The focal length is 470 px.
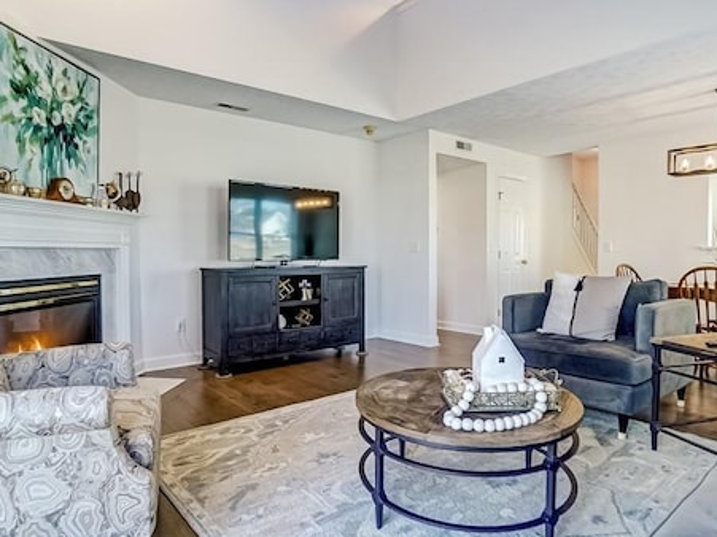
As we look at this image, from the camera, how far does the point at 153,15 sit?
334 cm

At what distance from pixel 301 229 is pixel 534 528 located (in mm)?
3546

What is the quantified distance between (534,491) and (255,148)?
395 cm

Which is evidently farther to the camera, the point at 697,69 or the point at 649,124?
the point at 649,124

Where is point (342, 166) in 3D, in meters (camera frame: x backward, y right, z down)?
(-5.54, -0.18, -1.21)

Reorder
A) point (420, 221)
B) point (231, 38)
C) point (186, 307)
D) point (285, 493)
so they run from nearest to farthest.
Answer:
1. point (285, 493)
2. point (231, 38)
3. point (186, 307)
4. point (420, 221)

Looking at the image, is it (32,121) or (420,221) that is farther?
(420,221)

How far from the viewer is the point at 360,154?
5.69m

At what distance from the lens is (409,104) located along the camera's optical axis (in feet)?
15.5

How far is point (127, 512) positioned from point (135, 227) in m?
3.09

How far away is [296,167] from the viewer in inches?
202

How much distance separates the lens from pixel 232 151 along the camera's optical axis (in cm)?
468

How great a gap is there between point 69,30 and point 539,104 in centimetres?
379

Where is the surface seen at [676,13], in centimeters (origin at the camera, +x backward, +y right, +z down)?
(-293, 204, -164)

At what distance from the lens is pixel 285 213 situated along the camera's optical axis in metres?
4.71

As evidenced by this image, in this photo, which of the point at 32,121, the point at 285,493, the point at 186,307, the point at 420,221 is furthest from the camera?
the point at 420,221

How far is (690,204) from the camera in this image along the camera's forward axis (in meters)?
5.28

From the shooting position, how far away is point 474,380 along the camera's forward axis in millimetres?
1857

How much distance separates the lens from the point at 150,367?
168 inches

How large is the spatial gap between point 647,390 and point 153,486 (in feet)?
8.58

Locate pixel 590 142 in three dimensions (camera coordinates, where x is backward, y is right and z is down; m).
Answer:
(-5.95, 2.98, -1.63)

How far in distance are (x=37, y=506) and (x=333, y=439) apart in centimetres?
151

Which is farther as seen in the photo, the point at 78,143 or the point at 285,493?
the point at 78,143
